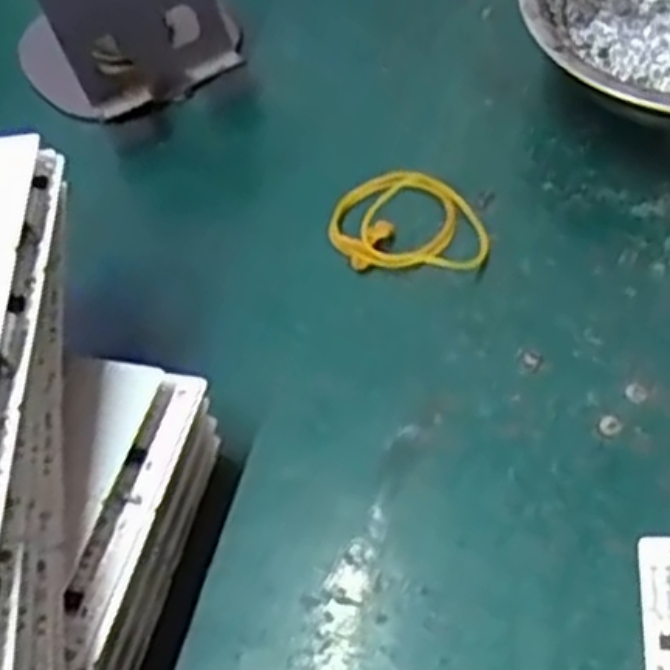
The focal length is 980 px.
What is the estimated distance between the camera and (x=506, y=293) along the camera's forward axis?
0.328 metres

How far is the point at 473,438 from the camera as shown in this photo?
29.5 centimetres

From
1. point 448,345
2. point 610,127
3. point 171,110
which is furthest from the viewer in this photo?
point 171,110

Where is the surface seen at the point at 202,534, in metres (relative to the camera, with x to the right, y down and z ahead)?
(-0.037, 0.057, 0.293)

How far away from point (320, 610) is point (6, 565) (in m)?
0.088

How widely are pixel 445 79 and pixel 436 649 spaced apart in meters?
0.232

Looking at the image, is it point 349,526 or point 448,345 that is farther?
point 448,345

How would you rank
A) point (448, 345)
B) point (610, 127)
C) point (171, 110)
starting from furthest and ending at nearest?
1. point (171, 110)
2. point (610, 127)
3. point (448, 345)

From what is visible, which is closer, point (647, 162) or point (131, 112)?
point (647, 162)

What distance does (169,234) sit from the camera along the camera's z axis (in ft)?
1.221

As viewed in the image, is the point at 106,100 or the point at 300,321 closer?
the point at 300,321

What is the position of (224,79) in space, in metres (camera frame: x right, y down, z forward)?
(-0.043, -0.101, 0.400)

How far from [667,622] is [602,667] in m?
0.021

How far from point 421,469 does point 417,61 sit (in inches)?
7.59

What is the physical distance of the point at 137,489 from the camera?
0.269 metres

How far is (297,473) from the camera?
0.987 ft

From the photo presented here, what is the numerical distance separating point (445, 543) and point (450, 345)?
0.069 meters

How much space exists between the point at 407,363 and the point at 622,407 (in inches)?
2.74

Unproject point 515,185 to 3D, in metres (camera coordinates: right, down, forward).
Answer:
(0.066, -0.055, 0.353)

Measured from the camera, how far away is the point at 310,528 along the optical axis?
11.43 inches

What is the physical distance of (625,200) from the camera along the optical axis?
0.339 meters

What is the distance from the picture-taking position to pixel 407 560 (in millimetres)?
278

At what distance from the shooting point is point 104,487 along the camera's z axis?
0.265m
